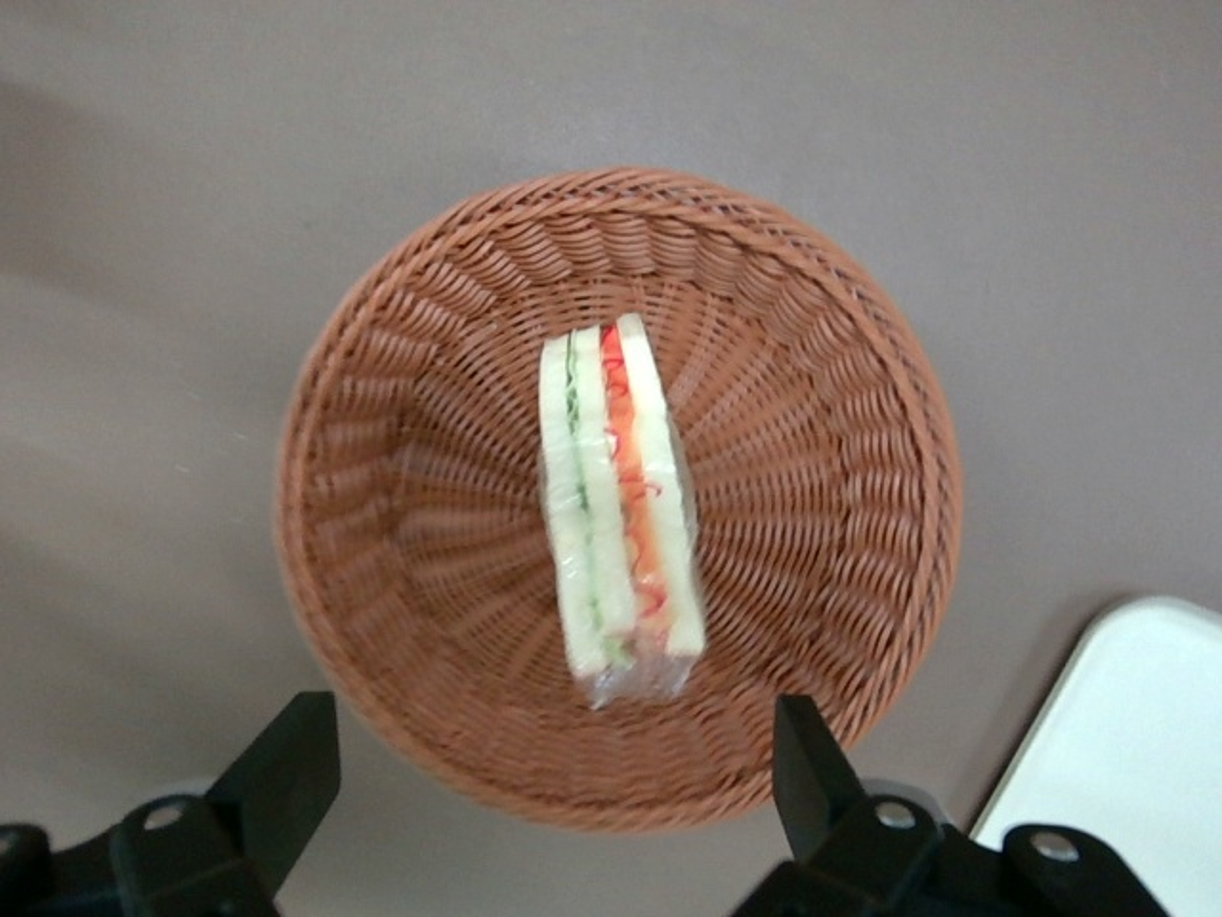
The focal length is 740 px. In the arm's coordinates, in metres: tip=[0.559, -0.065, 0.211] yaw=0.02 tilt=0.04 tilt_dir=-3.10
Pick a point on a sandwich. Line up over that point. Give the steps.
Sandwich: pixel (615, 507)
Where the gripper would land: (590, 572)
Gap right in the picture ≈ 0.008 m
Gap up in the picture ≈ 0.020 m
Picture right, in the arm's axes = (cos(yaw), sin(yaw)) = (cos(0.02), sin(0.02)) = (1.000, 0.020)
Picture up, in the arm's axes = (-sin(yaw), cos(yaw)) = (-0.020, 1.000)
Move = gap right × picture right + gap up × picture up = 0.008 × (1.000, 0.020) + 0.020 × (-0.020, 1.000) = (0.008, 0.020) m
Goal = tip + move = (0.559, -0.065) + (0.008, 0.020) = (0.567, -0.045) m
Distance to move = √(0.008² + 0.020²) = 0.022 m
Lined up already (within 0.02 m)? 0.022 ≥ 0.02, so no
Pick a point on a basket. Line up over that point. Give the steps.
Basket: pixel (411, 478)
Where the gripper would land: (590, 572)
Gap right in the picture ≈ -0.094 m
Gap up in the picture ≈ 0.016 m
Picture right, in the arm's axes = (cos(yaw), sin(yaw)) = (cos(0.02), sin(0.02)) = (1.000, 0.020)
Picture up, in the arm's axes = (-sin(yaw), cos(yaw)) = (-0.020, 1.000)
Move = gap right × picture right + gap up × picture up = -0.094 × (1.000, 0.020) + 0.016 × (-0.020, 1.000) = (-0.094, 0.014) m
Goal = tip + move = (0.559, -0.065) + (-0.094, 0.014) = (0.465, -0.051) m
Distance to move = √((-0.094)² + 0.014²) = 0.095 m
Lined up already (within 0.02 m)? 0.095 ≥ 0.02, so no
